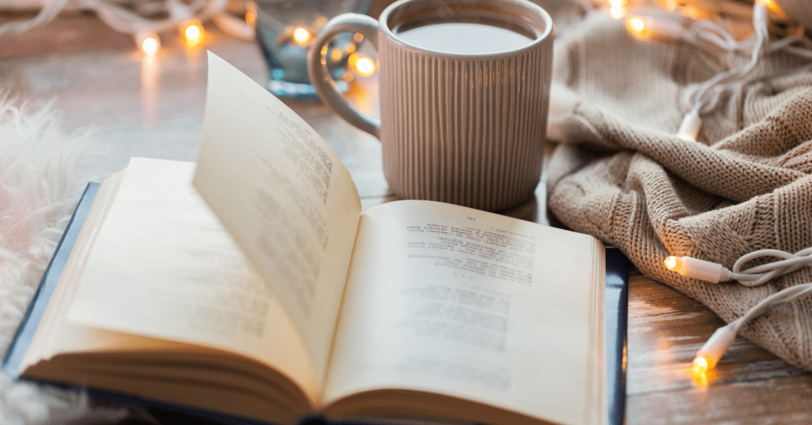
camera range to the mug handle at (324, 75) - 520 millimetres
measured distance the mug handle at (324, 75) to point (802, 229) - 284 millimetres
range offset point (515, 32) behind the book page at (279, 199) - 97 millimetres
